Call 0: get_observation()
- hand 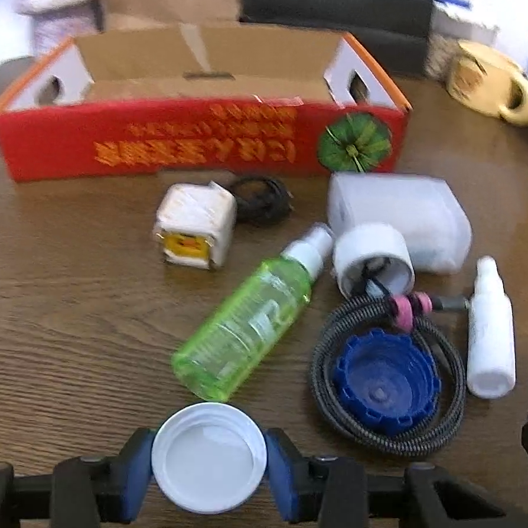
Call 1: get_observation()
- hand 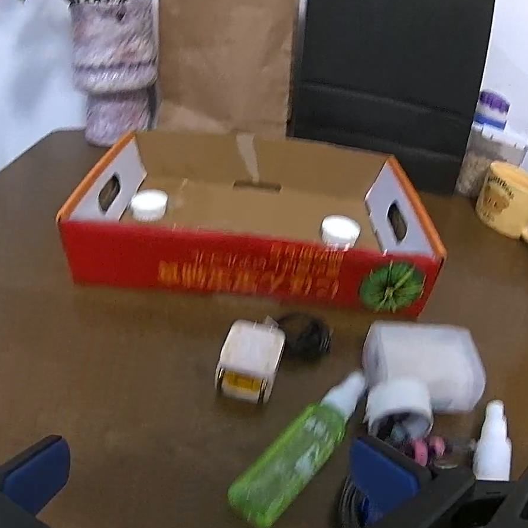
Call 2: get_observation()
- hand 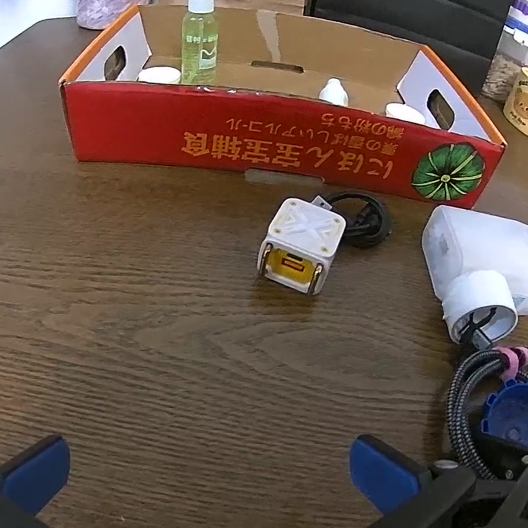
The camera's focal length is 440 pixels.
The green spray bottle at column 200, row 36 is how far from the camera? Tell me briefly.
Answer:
Close to 322 mm.
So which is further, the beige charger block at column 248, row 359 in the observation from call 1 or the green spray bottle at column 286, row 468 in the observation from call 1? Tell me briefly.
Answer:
The beige charger block, by depth.
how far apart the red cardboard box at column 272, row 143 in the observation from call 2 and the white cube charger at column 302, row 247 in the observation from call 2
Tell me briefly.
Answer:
It's about 105 mm.
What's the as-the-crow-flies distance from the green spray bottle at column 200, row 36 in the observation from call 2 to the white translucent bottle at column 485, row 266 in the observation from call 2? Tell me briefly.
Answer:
Around 295 mm.
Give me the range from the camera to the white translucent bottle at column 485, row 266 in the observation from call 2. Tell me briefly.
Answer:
About 226 mm.
